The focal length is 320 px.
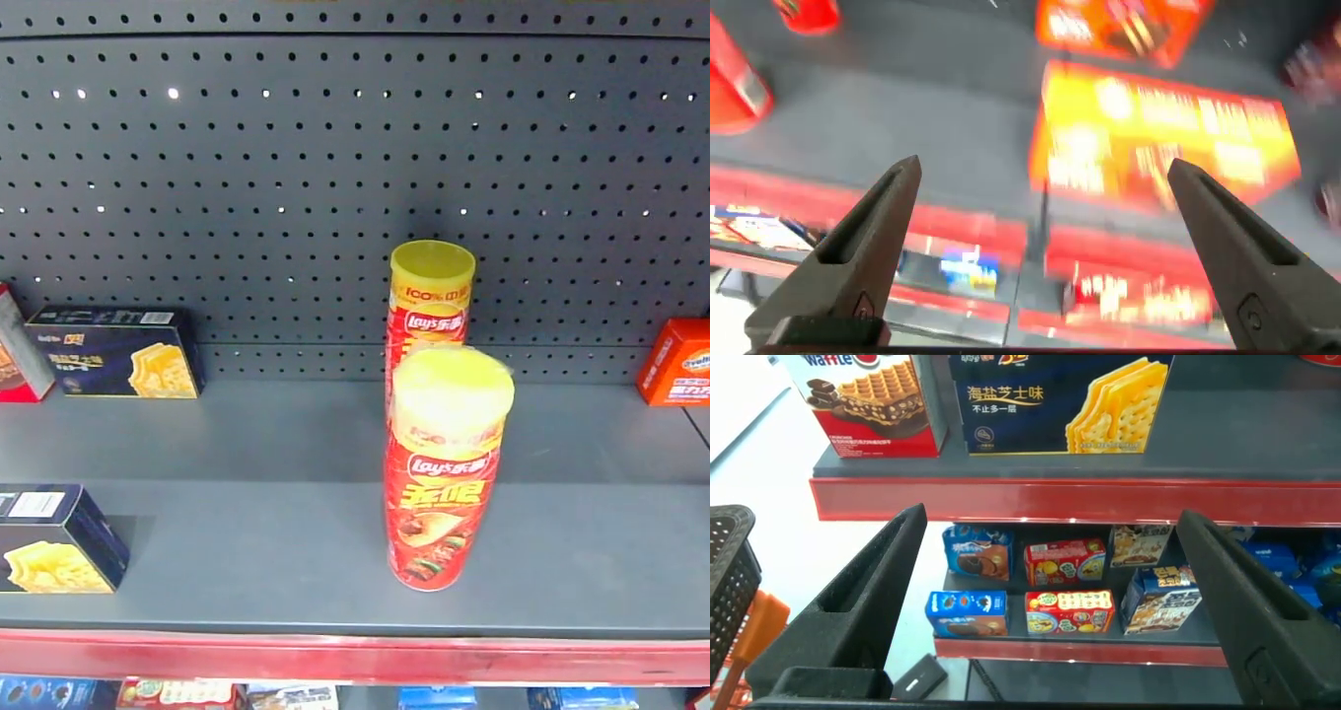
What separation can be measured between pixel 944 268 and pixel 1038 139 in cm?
38.8

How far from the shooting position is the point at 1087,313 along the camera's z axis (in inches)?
22.47

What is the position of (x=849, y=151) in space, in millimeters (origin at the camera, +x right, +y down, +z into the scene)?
(-166, -25, 305)

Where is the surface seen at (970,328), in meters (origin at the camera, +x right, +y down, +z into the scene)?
(-0.153, 0.433, 0.916)

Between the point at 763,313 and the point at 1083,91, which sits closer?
the point at 763,313

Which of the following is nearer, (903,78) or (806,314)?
(806,314)

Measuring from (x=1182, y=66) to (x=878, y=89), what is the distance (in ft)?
1.216

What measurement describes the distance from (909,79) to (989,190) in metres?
0.173

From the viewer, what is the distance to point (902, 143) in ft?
1.029

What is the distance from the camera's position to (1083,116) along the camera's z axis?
0.225 m

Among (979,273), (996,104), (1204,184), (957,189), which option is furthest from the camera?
(979,273)

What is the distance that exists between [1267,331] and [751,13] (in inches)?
22.21

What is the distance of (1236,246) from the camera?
0.276 ft

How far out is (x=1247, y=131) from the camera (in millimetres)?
219

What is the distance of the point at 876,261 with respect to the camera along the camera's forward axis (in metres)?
0.086

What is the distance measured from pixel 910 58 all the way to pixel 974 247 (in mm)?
241

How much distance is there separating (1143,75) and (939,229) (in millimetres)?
304

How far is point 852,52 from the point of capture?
1.249 feet

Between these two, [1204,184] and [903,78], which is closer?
[1204,184]

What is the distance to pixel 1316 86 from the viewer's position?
0.384 m

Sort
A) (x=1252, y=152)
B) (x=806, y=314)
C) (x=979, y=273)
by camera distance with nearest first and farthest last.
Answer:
(x=806, y=314) → (x=1252, y=152) → (x=979, y=273)

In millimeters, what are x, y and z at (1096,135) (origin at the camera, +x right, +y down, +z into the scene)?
(53, -31, 236)

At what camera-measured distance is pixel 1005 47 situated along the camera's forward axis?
40.7 centimetres
